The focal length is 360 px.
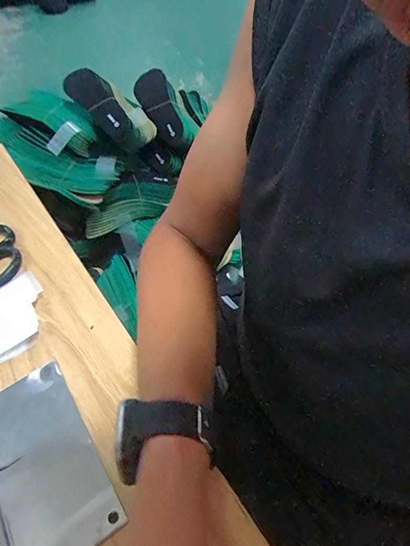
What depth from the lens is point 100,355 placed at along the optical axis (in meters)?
0.32

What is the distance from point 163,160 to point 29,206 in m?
0.55

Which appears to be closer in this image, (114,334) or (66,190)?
(114,334)

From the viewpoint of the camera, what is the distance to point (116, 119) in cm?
84.9

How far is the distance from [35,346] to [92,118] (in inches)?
26.45

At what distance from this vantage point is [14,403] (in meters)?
0.30

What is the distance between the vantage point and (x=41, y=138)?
861 mm

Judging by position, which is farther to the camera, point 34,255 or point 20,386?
point 34,255

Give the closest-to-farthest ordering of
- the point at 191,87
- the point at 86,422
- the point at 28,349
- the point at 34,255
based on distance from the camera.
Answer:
the point at 86,422
the point at 28,349
the point at 34,255
the point at 191,87

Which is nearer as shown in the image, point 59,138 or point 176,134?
point 59,138

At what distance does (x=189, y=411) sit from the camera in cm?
22.3

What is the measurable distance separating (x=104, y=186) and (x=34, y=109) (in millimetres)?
245

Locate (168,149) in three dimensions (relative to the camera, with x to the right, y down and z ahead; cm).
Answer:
(-9.6, -32.2, 94.2)

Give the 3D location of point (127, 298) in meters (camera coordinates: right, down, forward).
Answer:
(-0.203, 0.067, 0.953)

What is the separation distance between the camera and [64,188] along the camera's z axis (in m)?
0.85

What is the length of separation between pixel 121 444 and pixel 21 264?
0.26 meters

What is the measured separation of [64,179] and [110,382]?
669 millimetres

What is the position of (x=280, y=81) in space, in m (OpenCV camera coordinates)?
(0.048, -0.121, 0.230)

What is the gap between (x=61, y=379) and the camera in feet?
1.03

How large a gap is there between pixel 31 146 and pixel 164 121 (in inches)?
12.68

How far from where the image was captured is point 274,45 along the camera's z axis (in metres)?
0.22

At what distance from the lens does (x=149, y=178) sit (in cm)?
94.8

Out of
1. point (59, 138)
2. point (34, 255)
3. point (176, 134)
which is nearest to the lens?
point (34, 255)
